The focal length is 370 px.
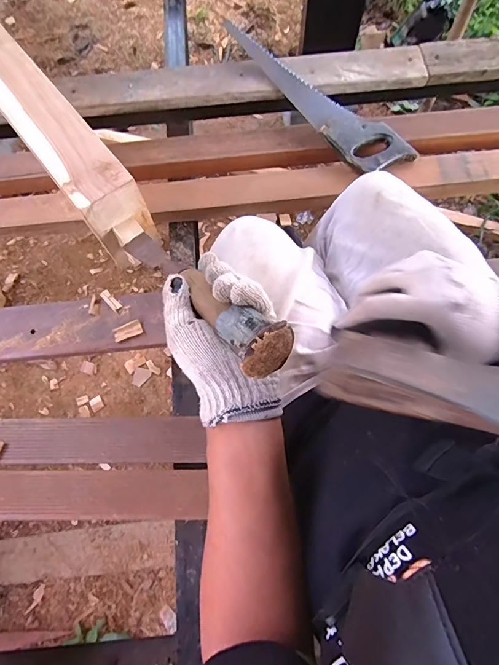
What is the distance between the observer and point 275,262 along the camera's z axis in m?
0.488

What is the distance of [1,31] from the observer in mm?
581

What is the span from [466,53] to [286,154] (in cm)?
43.4

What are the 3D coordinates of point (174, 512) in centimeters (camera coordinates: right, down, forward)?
(-10.7, 25.8, 53.1)

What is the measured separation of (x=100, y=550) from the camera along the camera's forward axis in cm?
131.9

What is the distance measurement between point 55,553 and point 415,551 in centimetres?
152.4

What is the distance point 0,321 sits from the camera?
59.1 centimetres

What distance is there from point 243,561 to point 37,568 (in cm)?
142.1

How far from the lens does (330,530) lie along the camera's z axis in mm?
289

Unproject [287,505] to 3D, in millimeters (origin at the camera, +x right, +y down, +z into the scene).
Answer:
(32, 148, 318)

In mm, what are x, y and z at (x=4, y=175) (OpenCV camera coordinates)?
(-513, -329, 779)

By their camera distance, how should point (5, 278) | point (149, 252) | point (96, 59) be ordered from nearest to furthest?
1. point (149, 252)
2. point (5, 278)
3. point (96, 59)

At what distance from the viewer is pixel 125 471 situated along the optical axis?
54.3cm

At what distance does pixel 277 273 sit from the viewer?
473mm

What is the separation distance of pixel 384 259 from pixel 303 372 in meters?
0.194

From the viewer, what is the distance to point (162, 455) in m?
0.554

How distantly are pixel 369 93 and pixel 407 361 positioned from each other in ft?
2.513

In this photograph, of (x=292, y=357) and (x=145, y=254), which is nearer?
(x=292, y=357)

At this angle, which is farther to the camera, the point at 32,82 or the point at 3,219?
the point at 3,219

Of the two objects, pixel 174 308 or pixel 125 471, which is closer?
pixel 174 308

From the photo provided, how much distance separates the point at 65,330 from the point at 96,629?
3.991 feet

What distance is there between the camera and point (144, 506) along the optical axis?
0.534m

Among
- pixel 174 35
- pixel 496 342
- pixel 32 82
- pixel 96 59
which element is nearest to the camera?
pixel 496 342
